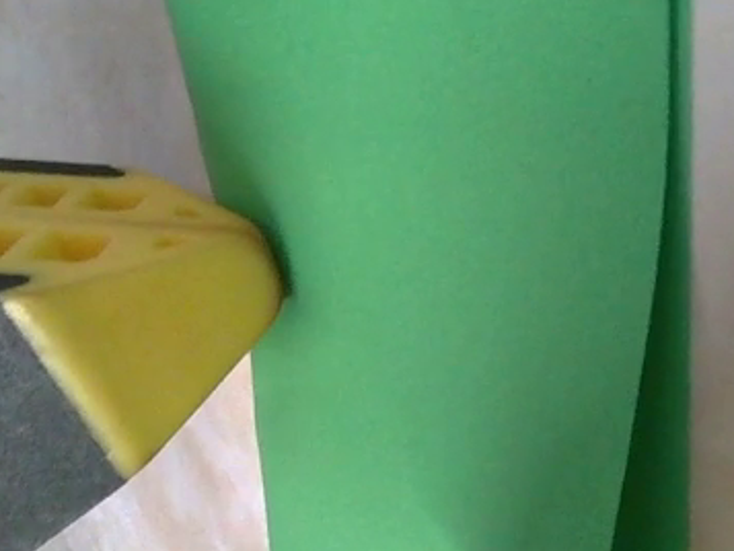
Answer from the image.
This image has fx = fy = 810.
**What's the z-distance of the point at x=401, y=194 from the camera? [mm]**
Somewhere near 110 millimetres.

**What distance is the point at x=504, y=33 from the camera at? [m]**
That's 0.089 metres.

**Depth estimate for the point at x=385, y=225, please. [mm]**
Around 114 millimetres.

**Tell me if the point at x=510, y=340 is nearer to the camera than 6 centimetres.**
Nope

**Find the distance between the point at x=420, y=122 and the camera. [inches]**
That's 4.1 inches.

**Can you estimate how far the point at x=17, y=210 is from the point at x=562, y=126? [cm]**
Close to 9.4 centimetres.

